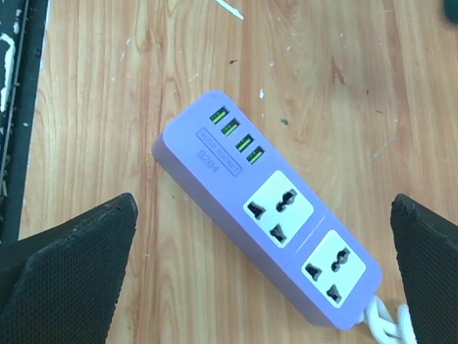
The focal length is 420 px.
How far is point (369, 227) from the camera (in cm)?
30.7
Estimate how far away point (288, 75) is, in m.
0.310
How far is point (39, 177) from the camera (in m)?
0.223
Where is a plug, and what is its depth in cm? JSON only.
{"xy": [214, 152], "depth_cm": 23.6}
